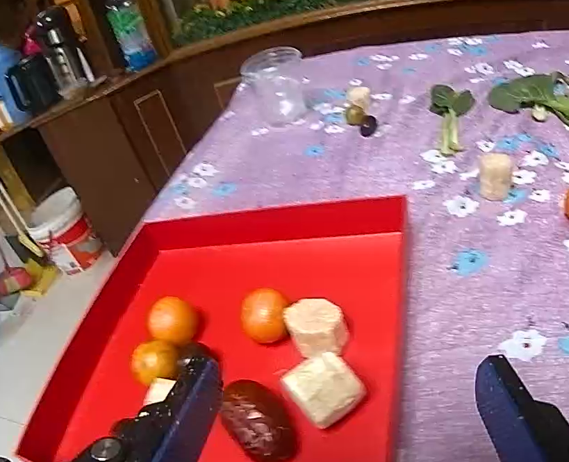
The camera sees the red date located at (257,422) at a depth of 7.8 inches.
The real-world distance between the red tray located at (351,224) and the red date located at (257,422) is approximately 6.7 inches.
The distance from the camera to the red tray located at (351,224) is 12.6 inches.
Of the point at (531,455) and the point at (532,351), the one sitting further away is the point at (532,351).
